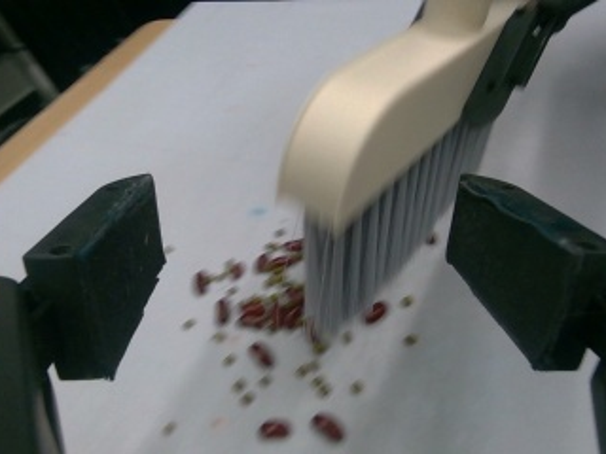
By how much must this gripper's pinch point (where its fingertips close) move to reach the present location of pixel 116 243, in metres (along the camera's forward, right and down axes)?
(-0.027, -0.037, 0.008)

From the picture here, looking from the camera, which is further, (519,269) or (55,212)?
(55,212)

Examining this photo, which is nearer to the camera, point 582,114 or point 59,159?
point 582,114

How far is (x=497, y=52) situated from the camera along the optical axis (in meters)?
0.151

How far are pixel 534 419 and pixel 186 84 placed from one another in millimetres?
404

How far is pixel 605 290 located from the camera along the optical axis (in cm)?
7.3

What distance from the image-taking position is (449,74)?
0.136 m

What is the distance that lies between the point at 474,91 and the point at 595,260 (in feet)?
0.335

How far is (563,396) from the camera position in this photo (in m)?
0.183

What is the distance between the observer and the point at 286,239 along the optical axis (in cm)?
26.6

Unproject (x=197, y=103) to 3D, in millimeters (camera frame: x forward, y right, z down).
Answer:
(397, -103, -121)

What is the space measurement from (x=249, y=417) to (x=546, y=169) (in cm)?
23.1

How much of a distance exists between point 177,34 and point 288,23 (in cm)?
14.9

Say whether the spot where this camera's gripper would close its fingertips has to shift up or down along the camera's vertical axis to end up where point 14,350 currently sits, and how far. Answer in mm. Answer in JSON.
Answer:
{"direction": "down", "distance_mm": 22}

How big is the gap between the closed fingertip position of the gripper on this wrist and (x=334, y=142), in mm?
24

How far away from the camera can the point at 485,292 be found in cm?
9.5

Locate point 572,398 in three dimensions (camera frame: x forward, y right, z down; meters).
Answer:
(0.182, 0.117, 0.074)

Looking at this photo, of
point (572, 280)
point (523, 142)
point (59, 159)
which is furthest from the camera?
point (59, 159)

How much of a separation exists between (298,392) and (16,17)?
73.43 inches

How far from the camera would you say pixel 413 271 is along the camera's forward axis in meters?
0.235

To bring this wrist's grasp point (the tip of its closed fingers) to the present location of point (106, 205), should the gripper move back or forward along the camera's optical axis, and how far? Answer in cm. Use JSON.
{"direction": "back", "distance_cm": 2.1}

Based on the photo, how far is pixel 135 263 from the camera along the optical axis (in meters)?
0.089

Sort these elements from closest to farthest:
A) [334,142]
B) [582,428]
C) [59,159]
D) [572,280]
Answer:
[572,280] → [334,142] → [582,428] → [59,159]

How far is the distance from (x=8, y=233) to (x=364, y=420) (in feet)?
1.023

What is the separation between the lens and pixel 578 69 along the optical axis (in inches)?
12.71

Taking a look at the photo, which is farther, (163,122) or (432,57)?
(163,122)

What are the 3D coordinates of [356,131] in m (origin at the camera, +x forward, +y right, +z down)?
(0.116, 0.015, -0.027)
